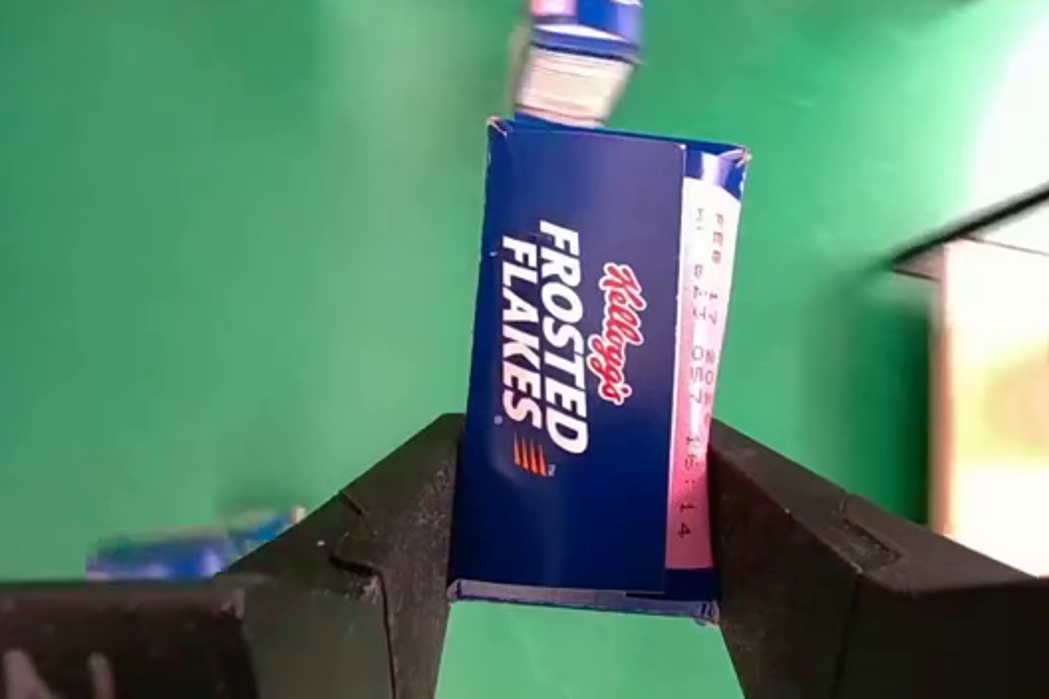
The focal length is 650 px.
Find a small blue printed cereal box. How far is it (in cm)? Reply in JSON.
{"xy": [600, 362], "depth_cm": 8.8}
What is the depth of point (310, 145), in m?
0.343
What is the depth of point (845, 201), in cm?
38.0
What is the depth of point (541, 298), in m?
0.089
